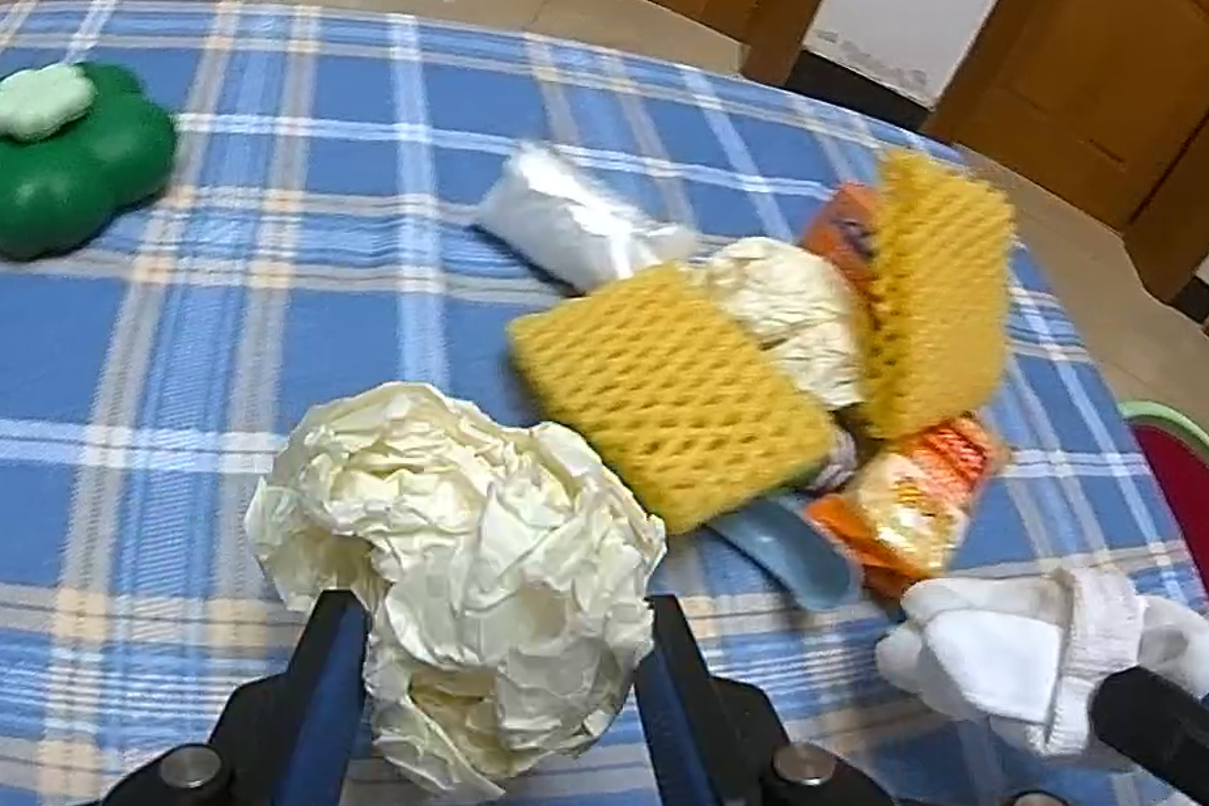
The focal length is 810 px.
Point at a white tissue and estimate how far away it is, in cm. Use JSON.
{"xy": [500, 560], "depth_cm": 9.9}
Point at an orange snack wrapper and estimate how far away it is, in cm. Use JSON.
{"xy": [899, 513], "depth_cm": 21.1}
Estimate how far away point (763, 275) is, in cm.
23.4
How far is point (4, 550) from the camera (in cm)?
16.8
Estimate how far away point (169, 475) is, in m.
0.19
